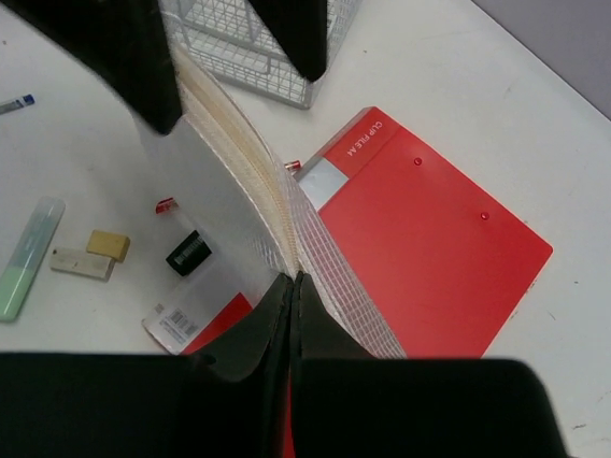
Looking through the camera, point 412,195 is about 0.418m away.
The photo places point 263,128 at a depth of 0.453m.
Point 267,60 lies at roughly 0.484m from the camera.
Seen from the camera, point 231,363 lies at a depth of 0.072m.
Measured in 3D, the distance from point 556,349 to point 515,51 is 0.352m.
The range from the camera to point 99,304 is 0.379m.
